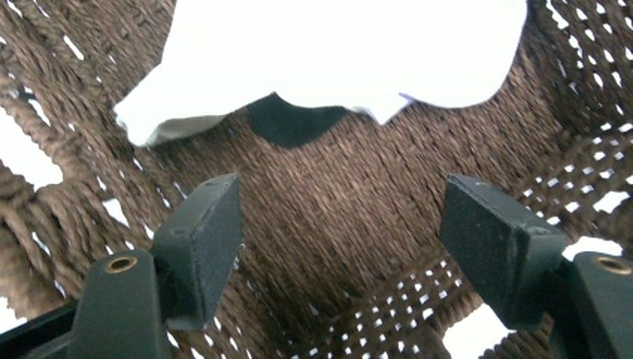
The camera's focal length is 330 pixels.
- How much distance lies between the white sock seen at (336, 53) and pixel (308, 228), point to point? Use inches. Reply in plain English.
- It comes to 4.1 in.
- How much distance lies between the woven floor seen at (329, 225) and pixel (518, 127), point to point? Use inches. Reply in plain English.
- It comes to 5.3 in.
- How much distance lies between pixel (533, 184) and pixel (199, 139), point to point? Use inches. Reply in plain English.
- It comes to 8.0 in.
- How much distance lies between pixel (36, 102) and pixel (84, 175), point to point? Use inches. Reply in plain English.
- It comes to 1.4 in.
